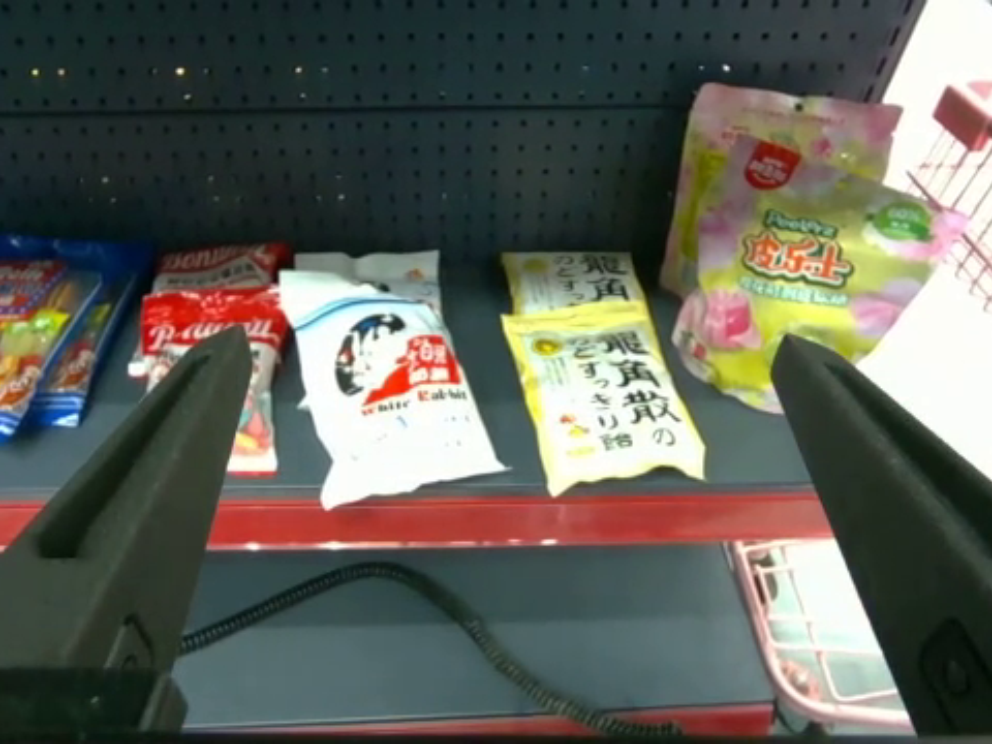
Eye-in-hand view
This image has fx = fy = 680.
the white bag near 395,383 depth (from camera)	49 centimeters
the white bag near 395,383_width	11 centimeters
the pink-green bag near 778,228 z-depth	48 centimeters
